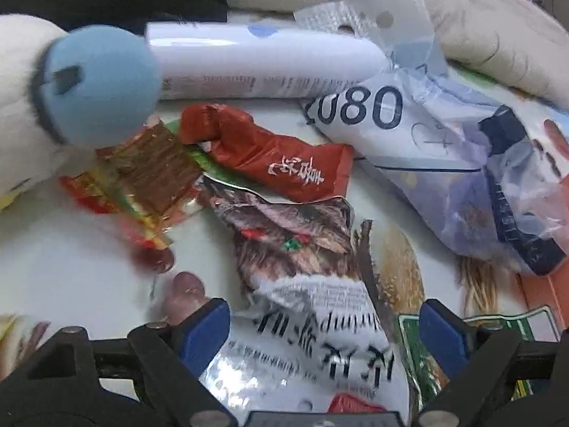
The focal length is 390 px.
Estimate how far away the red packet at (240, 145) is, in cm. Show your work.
True size ~ 12.6 cm
Edge pixels: (180, 126), (348, 181)
Apparent size = sqrt((348 - 180)**2 + (181 - 126)**2) = 177 px
Distance = focal length * true size / apparent size = 390 * 12.6 / 177 = 27.8 cm
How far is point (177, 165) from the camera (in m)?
0.233
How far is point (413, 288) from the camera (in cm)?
26.2
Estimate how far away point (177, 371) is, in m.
0.075
